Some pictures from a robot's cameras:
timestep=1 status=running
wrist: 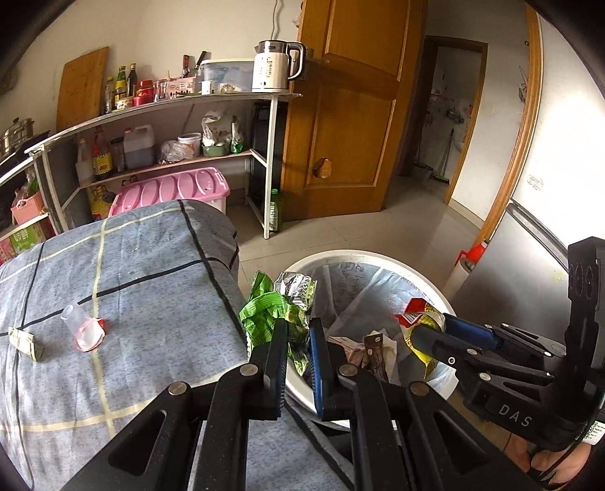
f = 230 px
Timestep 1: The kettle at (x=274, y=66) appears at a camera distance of 62.6 centimetres.
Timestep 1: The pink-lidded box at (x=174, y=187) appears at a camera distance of 87.9 centimetres.
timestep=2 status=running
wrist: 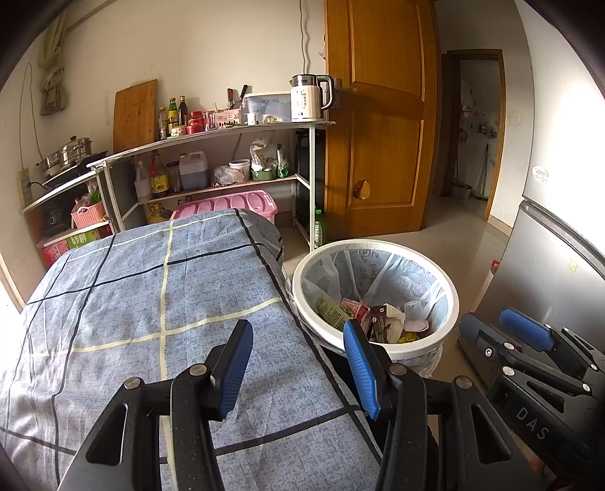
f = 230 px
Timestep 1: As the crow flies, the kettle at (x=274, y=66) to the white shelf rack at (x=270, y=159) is 41.1 centimetres.
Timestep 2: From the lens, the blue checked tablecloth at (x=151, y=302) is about 27.5 centimetres away.
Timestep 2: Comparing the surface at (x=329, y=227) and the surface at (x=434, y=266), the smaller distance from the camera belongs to the surface at (x=434, y=266).
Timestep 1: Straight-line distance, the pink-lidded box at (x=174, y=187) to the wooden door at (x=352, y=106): 97.6 centimetres.
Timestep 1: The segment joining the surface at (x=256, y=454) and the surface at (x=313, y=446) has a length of 4.5 centimetres.
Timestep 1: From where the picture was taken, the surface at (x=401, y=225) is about 153.1 centimetres away.
